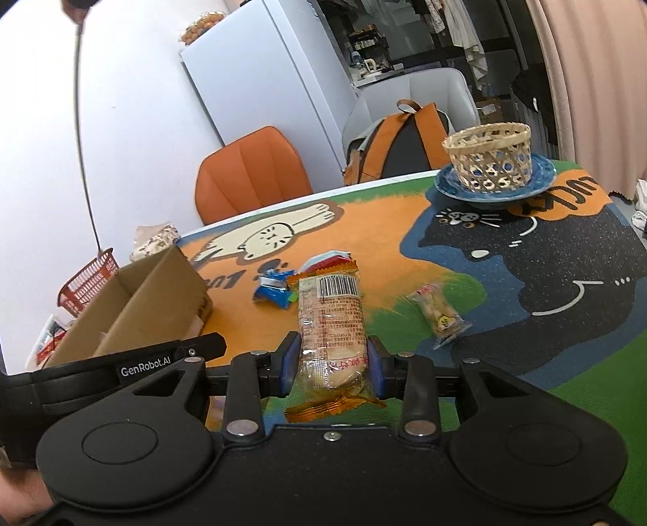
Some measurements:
[request] Which of the orange-edged rice cracker packet at pixel (x=329, y=320) or the blue plate at pixel (x=498, y=197) is the shorter distance from the camera? Answer in a sentence.
[reply] From the camera's viewpoint, the closer of the orange-edged rice cracker packet at pixel (x=329, y=320) and the blue plate at pixel (x=498, y=197) is the orange-edged rice cracker packet.
[request] How far is the surface at (x=563, y=380) beyond the surface at (x=345, y=501) as seen from the camera? Answer in a sentence.
[reply] Taking the surface at (x=345, y=501) as the reference, the surface at (x=563, y=380) is farther away by 3.9 inches.
[request] Need depth of the surface at (x=554, y=298) from the camera. Answer in a sentence.
[reply] The surface at (x=554, y=298) lies at roughly 7.4 inches from the camera.
